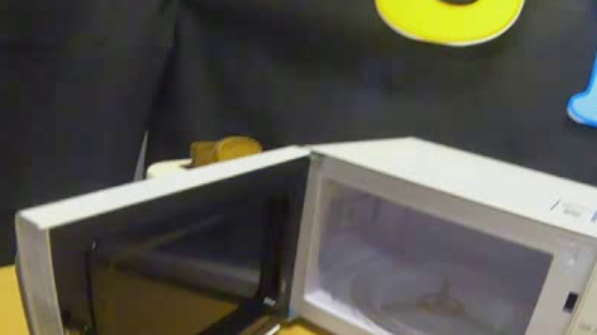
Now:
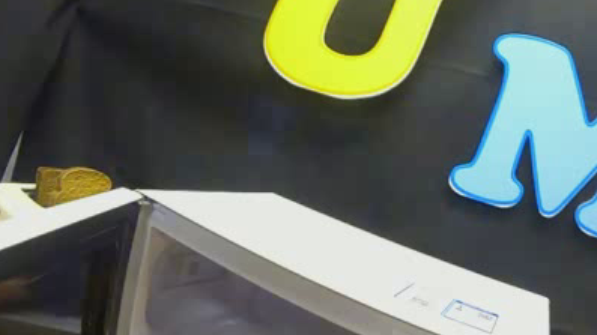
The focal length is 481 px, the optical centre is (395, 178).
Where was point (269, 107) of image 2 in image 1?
[387, 64]
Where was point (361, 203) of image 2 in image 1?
[494, 141]
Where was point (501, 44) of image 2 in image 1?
out of view
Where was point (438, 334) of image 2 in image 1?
[593, 237]
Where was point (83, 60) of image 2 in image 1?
[199, 43]
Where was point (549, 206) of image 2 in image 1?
out of view
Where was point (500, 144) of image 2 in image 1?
out of view
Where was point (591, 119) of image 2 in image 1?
out of view
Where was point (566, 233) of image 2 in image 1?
out of view
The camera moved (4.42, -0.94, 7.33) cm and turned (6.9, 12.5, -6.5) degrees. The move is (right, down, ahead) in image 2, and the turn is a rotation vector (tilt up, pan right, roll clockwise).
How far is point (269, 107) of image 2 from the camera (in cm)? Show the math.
Same point in image 1: (387, 64)
Lens distortion: too large to triangulate
Depth by eye ≈ 80.1 cm
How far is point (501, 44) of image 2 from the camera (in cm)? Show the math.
Same point in image 1: out of view, so can't triangulate
Depth by eye ≈ 72.4 cm
